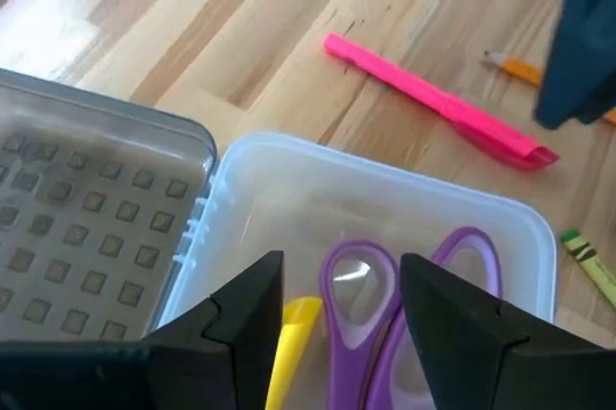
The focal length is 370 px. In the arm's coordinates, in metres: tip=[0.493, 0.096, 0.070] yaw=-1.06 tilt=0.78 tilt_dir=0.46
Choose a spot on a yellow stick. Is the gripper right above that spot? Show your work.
Yellow stick: at (289, 341)
Spot straight below the gripper: (334, 301)
Offset right in the picture ~ -0.018 m
Offset up in the picture ~ -0.016 m
Picture right, in the arm's axes = (cos(yaw), sin(yaw)) = (cos(-1.06), sin(-1.06)) = (0.489, -0.872)
Picture up, in the arm's axes = (-sin(yaw), cos(yaw)) = (0.872, 0.489)
Move = offset right * picture right + offset up * picture up = -0.018 * (0.489, -0.872) + (-0.016) * (0.872, 0.489) = (-0.023, 0.008) m
Goal = tip + move = (0.493, 0.096) + (-0.023, 0.008) = (0.470, 0.104) m
Length of the move = sqrt((-0.023)**2 + 0.008**2) = 0.024 m
Lined up (within 0.02 m)? 0.024 >= 0.02, so no
